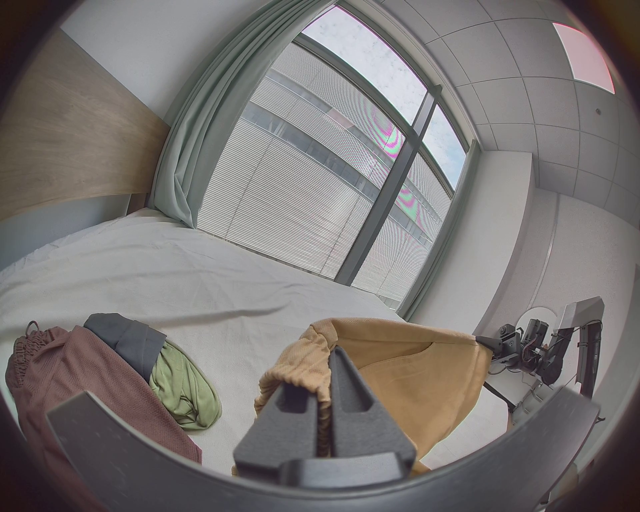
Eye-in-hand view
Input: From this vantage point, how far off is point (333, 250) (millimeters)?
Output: 1474 millimeters
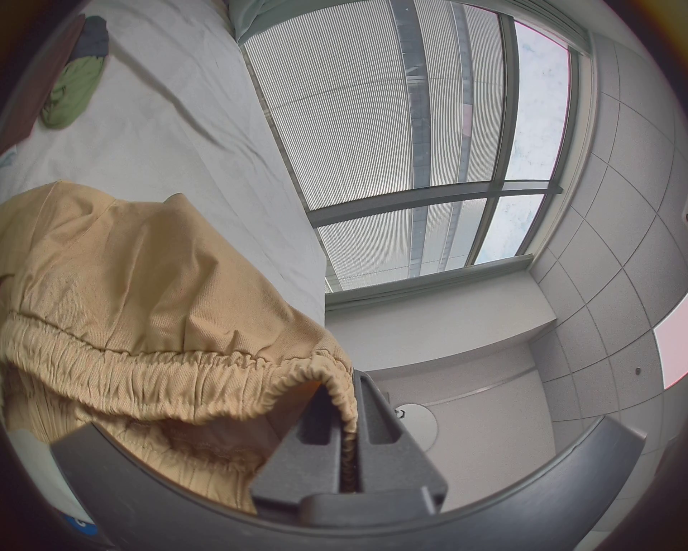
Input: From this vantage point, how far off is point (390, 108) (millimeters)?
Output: 855 millimeters
